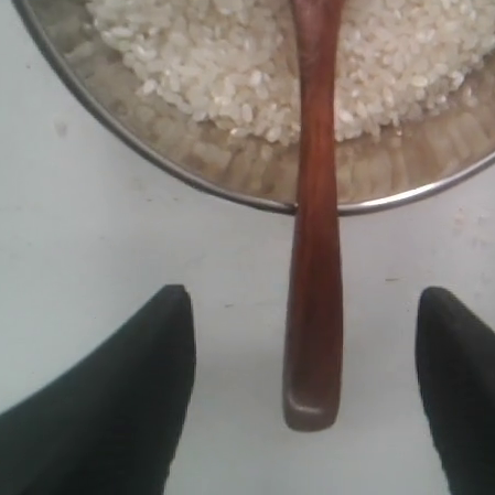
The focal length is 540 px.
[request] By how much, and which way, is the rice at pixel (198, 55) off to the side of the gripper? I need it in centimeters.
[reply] Left by 2.6 cm
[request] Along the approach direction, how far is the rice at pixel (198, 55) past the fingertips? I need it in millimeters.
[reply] 41 mm
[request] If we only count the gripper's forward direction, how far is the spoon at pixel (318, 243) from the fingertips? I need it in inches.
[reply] 0.7 in
